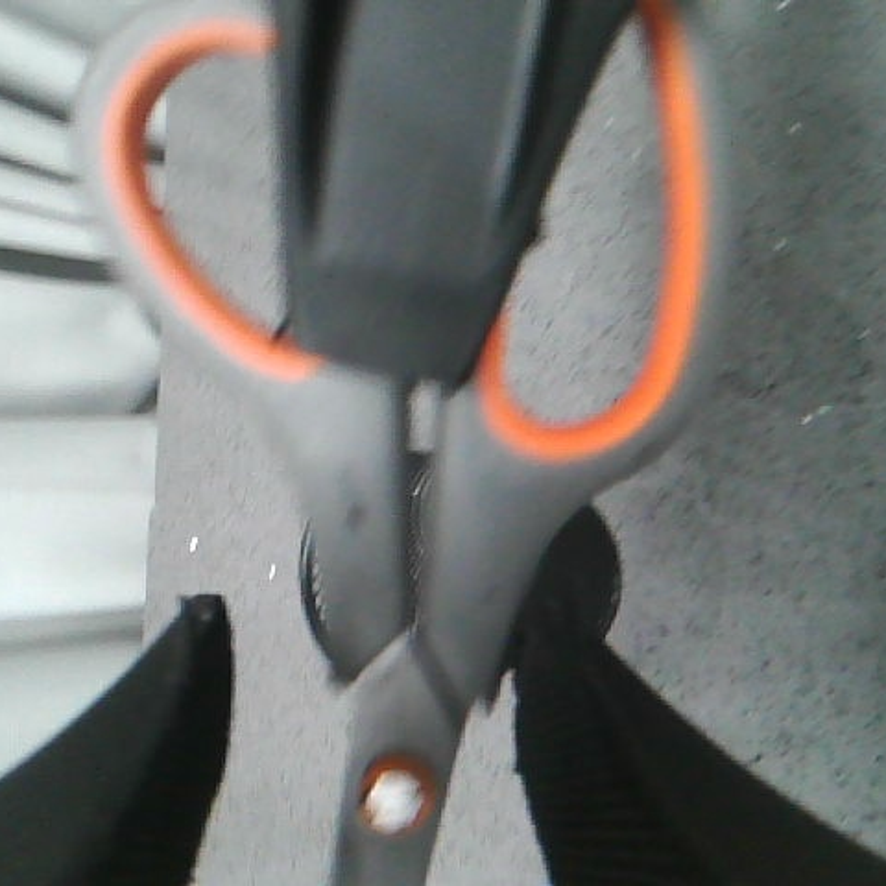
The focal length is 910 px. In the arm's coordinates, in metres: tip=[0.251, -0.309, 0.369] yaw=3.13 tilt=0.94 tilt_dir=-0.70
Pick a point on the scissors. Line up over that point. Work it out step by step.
Scissors: pixel (395, 501)
Spot straight below the gripper: (374, 665)
Gap right in the picture ~ 0.012 m
Gap up in the picture ~ 0.020 m
Picture right, in the arm's axes = (cos(yaw), sin(yaw)) = (cos(3.13), sin(3.13)) = (-1.000, 0.012)
Picture up, in the arm's axes = (-sin(yaw), cos(yaw)) = (-0.012, -1.000)
Move = gap right * picture right + gap up * picture up = 0.012 * (-1.000, 0.012) + 0.020 * (-0.012, -1.000) = (-0.012, -0.020) m
Goal = tip + move = (0.251, -0.309) + (-0.012, -0.020) = (0.239, -0.329) m
Length of the move = sqrt((-0.012)**2 + (-0.020)**2) = 0.023 m
Lined up before moving (within 0.02 m)? 0.023 >= 0.02, so no
